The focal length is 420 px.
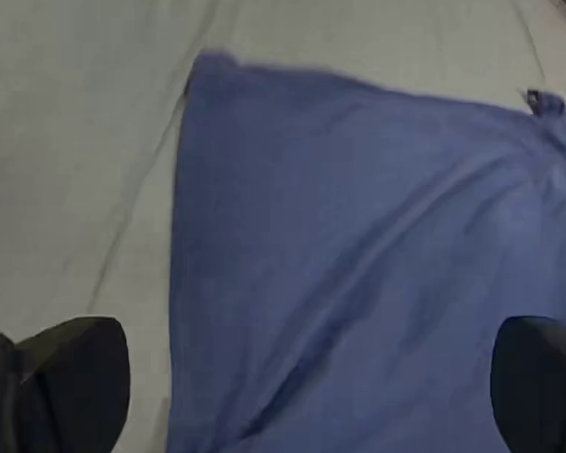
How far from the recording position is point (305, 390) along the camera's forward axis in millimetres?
278

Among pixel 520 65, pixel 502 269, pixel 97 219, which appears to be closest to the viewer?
pixel 97 219

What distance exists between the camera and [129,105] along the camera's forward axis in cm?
34.3

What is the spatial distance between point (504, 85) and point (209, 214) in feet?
1.579

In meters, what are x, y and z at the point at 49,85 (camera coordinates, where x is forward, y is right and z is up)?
(0.328, -0.214, 0.117)

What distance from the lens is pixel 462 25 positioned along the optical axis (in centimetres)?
59.2

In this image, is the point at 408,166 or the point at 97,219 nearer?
the point at 97,219

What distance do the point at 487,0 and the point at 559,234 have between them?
1.834 ft

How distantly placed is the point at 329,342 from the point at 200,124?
209 millimetres

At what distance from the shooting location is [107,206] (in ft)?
0.982

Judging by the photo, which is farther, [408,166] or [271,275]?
[408,166]

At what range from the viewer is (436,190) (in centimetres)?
39.1

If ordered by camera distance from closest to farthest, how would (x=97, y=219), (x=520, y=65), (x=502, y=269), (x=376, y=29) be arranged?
(x=97, y=219) < (x=502, y=269) < (x=376, y=29) < (x=520, y=65)

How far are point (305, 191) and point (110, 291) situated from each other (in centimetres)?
17.6

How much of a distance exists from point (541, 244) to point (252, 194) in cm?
31.3

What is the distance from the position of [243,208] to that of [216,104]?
0.354 feet

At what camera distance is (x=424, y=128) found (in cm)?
42.9

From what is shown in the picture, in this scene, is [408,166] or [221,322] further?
[408,166]

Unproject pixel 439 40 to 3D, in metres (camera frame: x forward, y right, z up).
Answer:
(0.542, 0.230, 0.267)

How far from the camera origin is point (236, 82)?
38.8cm

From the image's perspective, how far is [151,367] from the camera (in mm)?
260

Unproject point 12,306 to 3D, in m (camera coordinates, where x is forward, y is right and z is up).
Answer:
(0.247, -0.181, -0.062)

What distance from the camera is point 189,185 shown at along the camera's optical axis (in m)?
0.325
